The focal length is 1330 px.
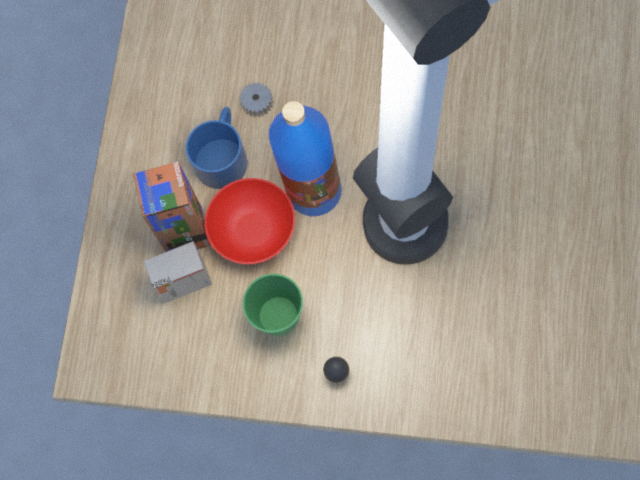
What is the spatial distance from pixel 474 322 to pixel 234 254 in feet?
1.270

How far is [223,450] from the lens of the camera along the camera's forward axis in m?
2.849

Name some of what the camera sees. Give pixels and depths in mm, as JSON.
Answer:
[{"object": "mug", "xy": [217, 152], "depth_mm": 2153}, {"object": "gear", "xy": [258, 95], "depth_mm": 2162}]

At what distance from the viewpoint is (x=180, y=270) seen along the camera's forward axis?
79.05 inches

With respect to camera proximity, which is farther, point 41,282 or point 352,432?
point 41,282

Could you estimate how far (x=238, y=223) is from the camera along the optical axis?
6.926 feet

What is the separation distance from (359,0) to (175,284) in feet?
1.913

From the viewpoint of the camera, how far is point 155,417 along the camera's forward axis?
288.5 centimetres

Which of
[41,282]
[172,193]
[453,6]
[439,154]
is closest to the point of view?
[453,6]

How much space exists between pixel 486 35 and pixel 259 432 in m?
1.085

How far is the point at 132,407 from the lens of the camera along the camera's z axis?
2045 mm

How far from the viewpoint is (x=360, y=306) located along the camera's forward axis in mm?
2054

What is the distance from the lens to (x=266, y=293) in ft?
6.715

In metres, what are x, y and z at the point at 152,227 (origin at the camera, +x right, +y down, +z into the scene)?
(-0.248, -0.019, 1.971)

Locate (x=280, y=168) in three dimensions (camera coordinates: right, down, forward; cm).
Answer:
(-5.8, -10.5, 195.5)

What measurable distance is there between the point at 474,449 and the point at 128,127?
108.7 centimetres

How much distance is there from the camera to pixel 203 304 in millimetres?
2078

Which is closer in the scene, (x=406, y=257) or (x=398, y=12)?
(x=398, y=12)
